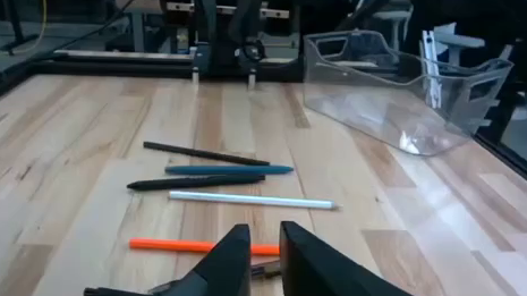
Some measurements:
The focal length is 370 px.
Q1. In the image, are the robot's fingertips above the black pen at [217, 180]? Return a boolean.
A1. false

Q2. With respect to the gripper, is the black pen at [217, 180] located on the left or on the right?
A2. left

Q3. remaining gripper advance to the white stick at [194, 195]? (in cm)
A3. 24.4

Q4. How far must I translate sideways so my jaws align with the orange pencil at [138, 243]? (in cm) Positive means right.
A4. -8.7

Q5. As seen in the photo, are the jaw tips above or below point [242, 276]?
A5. above

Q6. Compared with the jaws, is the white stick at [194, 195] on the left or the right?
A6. left

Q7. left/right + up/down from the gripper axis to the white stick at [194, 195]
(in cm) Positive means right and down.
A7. (-4.6, 9.1)

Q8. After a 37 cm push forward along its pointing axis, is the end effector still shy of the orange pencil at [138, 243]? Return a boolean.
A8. false

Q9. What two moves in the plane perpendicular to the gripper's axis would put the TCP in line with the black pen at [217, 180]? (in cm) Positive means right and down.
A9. (-2.4, 8.6)

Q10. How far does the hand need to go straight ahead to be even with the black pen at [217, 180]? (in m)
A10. 0.273

